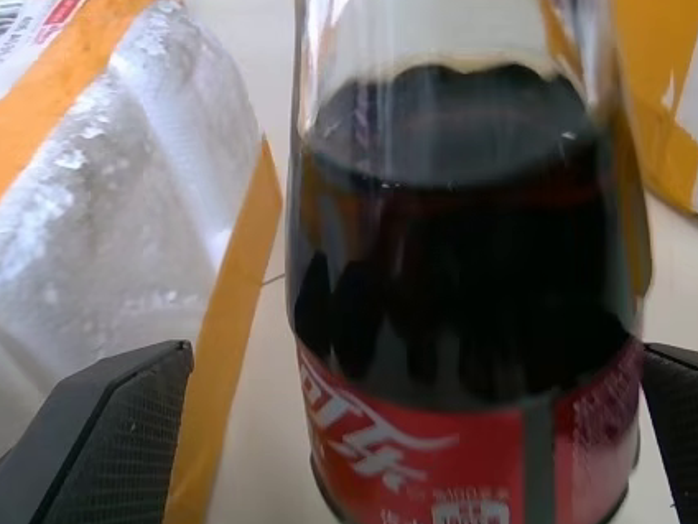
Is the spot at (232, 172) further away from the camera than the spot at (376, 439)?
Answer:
Yes
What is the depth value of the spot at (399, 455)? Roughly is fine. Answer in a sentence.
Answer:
It's 0.08 meters away.
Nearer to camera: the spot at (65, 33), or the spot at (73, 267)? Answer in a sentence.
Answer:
That would be the spot at (73, 267).
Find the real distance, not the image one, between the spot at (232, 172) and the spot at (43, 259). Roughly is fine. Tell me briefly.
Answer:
0.12 meters
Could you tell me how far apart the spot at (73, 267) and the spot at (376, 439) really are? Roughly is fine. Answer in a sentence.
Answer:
I get 0.08 meters.
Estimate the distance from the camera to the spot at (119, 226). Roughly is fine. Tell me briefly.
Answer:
Maybe 0.15 meters.
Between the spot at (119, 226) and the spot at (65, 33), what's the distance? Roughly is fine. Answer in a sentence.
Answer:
It comes to 0.08 meters.
